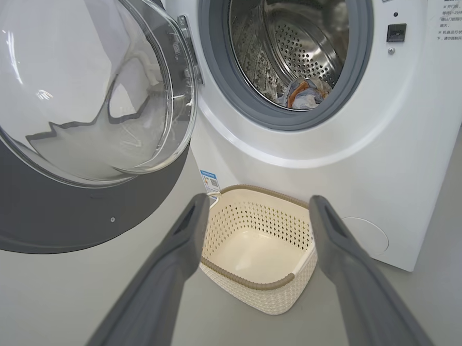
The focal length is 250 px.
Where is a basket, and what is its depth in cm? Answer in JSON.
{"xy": [259, 257], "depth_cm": 59.2}
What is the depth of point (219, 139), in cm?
60.1
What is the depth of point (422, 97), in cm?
31.7
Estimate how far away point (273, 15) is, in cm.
67.8
